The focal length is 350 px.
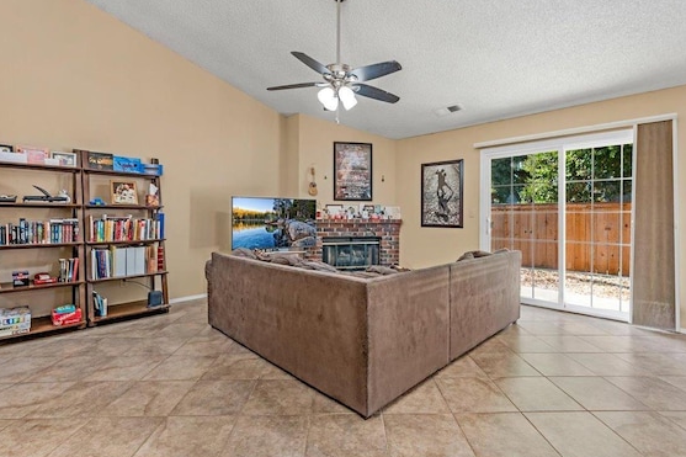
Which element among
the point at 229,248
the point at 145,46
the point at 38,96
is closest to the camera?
the point at 38,96

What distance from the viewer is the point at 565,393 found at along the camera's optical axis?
7.66 feet

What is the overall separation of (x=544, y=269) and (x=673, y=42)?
270cm

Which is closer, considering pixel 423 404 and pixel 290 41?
pixel 423 404

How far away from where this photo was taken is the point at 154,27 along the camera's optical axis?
3.96 metres

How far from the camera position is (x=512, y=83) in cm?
373

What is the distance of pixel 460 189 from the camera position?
5333mm

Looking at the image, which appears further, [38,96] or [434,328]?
[38,96]

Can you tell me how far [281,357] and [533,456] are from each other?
5.54 feet

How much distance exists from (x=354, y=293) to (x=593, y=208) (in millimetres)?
3672

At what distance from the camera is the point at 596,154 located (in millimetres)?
4080

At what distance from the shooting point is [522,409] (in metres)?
2.14

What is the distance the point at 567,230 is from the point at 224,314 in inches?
163

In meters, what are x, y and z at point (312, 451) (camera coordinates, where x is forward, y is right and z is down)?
(1.78, -0.15, 1.11)

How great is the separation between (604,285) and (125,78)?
6.18 m

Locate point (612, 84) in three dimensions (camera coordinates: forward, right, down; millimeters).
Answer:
(3521, 2817, -1508)

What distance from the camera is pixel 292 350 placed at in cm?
254

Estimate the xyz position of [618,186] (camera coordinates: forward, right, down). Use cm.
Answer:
(394, 319, -49)

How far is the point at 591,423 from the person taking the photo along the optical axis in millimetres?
1993

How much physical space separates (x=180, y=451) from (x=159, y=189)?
10.7 ft

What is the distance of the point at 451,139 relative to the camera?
17.8ft

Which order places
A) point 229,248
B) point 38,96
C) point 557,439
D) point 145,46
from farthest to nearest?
point 229,248 > point 145,46 > point 38,96 > point 557,439

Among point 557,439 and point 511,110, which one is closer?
point 557,439
